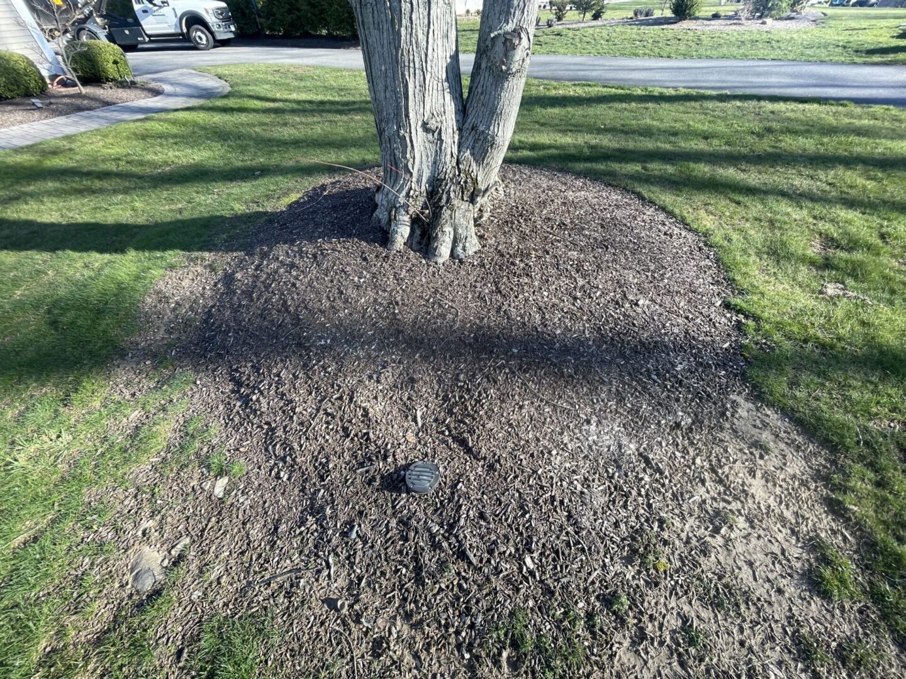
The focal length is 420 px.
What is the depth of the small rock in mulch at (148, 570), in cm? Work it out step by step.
Endpoints: (146, 546), (146, 592)
Real span ≈ 20.9 cm
Span in pixels = 592 - 546 = 46 px
Distance from the camera = focal length · real span / span in pixels = 420 · 20.9 / 46 = 190.8 cm
